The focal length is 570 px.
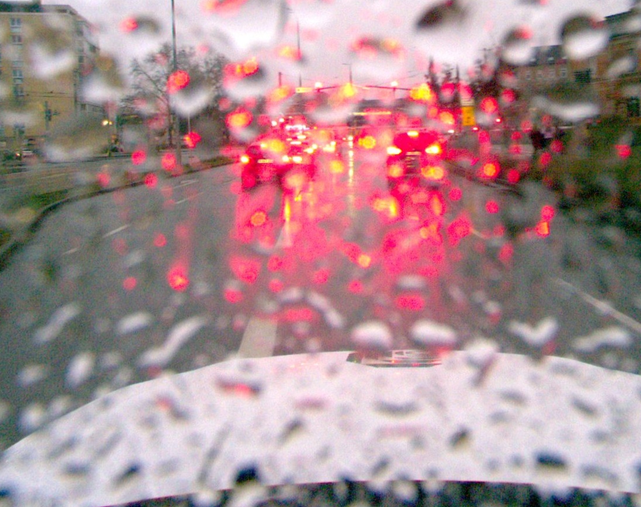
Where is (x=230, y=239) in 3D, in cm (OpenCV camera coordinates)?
(-134, -26, 904)

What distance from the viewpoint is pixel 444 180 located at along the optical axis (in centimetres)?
2631

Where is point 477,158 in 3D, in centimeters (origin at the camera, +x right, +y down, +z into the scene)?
(738, -435, 2584)

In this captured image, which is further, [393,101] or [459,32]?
[393,101]

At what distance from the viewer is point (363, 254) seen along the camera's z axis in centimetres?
746

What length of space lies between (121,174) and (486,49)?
54.6ft

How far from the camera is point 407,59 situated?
83.3 feet

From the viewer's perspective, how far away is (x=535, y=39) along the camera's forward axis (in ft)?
77.9

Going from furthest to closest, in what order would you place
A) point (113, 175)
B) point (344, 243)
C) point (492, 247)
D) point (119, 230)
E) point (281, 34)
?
point (281, 34) > point (492, 247) > point (113, 175) > point (119, 230) > point (344, 243)

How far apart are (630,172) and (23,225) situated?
11327 mm

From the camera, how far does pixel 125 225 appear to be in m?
10.9

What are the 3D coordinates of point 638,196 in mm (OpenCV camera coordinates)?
(5781, -963, 9787)

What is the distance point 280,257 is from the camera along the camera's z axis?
7.54m

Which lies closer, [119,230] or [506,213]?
[119,230]

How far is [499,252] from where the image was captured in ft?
85.0

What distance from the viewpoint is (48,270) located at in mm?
7586

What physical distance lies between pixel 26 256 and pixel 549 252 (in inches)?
274

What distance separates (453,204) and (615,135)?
32.0ft

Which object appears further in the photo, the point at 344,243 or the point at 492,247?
the point at 492,247

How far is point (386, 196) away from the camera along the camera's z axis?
19.0 meters

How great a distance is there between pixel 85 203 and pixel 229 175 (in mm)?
5262

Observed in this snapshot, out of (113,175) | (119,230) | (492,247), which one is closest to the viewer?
(119,230)

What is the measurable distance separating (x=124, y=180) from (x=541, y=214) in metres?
17.9
